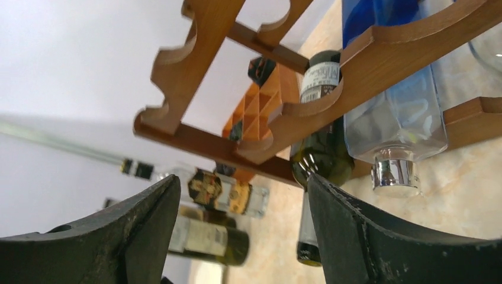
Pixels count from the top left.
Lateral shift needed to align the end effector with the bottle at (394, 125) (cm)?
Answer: Right: 11.3 cm
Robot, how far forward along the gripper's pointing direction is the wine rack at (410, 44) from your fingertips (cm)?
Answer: About 4.9 cm
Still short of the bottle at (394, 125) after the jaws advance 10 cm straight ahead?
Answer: No
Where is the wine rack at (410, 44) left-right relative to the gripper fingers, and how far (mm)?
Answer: Right: 91 mm
